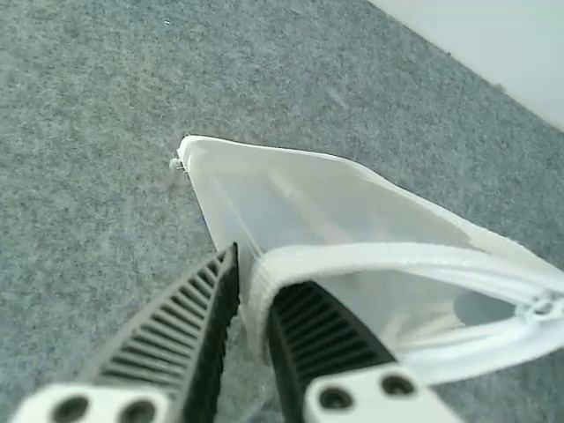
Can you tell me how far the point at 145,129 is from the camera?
0.27m

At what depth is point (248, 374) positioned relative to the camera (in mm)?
255

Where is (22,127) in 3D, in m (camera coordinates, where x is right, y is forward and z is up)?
(-0.163, 0.249, 0.055)

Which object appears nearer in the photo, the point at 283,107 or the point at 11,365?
the point at 11,365

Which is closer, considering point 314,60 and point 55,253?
point 55,253

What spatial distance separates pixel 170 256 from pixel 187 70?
0.14 meters

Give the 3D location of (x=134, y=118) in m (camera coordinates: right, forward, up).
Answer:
(-0.101, 0.272, 0.066)

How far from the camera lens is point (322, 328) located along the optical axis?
97 mm

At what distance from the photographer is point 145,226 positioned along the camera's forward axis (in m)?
0.26

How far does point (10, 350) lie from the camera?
0.720 ft

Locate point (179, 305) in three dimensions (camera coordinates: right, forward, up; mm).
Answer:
(-27, 104, -24)

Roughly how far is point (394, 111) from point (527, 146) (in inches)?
5.78

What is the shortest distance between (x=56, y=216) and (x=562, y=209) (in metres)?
0.42

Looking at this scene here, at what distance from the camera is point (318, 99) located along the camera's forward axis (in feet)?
1.06

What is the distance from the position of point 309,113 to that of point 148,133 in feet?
0.41

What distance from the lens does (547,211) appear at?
369 millimetres

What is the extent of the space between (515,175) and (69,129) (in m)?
0.37

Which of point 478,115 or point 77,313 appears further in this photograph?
point 478,115

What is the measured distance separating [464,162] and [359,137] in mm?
102

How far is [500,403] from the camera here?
300 millimetres

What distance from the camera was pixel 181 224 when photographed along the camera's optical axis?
26.2 centimetres
